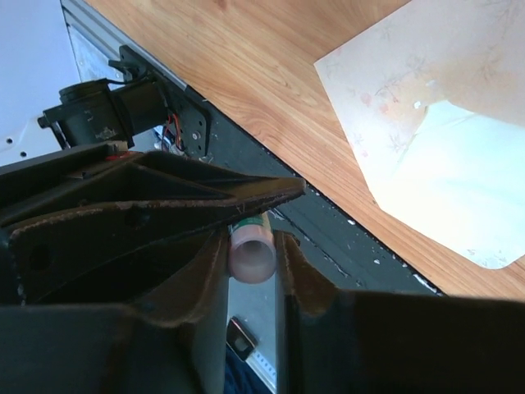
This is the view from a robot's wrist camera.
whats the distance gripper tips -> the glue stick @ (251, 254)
Around 28mm.
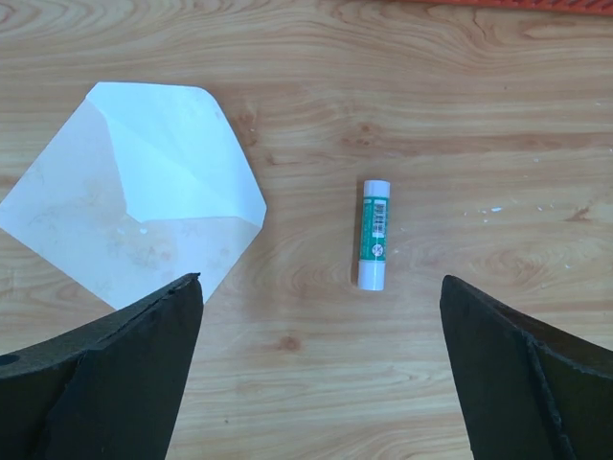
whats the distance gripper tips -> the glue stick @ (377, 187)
Around 172mm.
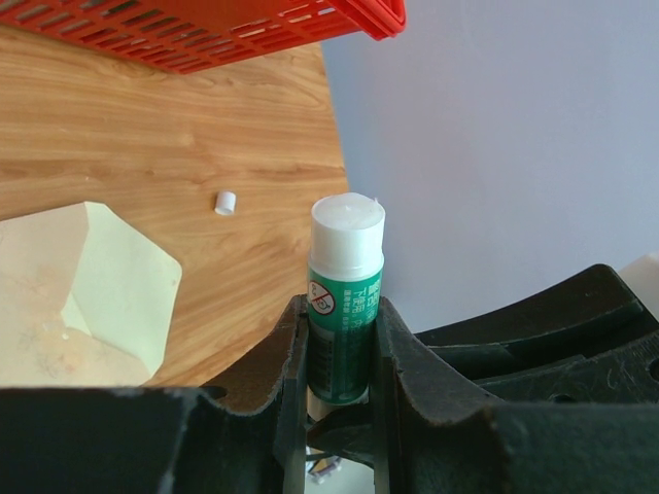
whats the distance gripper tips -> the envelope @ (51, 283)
Around 281mm.
